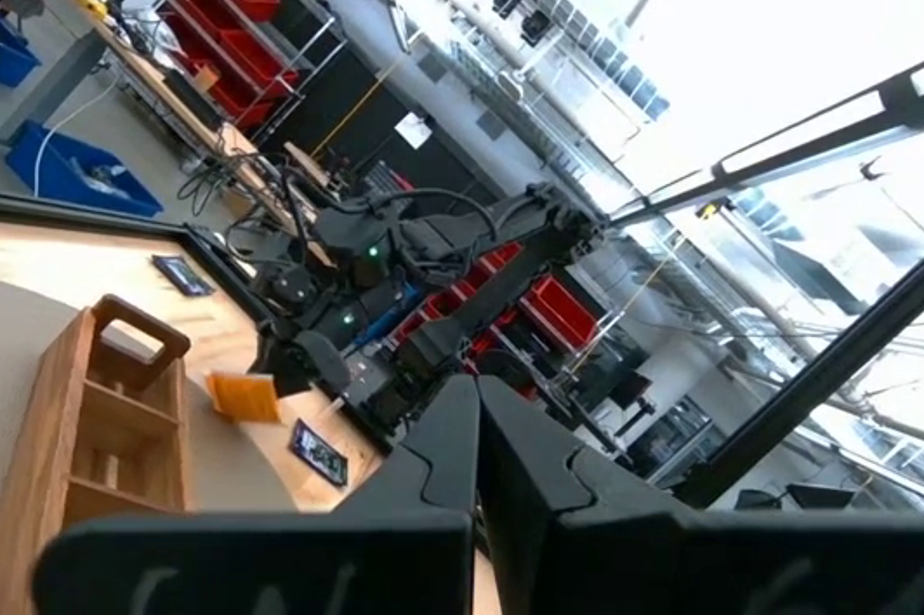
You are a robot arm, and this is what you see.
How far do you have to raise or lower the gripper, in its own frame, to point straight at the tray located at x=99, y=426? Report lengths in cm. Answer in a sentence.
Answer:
You'd move 12.7 cm down.
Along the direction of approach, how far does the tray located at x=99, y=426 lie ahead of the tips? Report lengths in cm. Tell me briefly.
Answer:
Looks like 19.4 cm.
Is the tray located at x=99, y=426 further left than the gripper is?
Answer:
yep
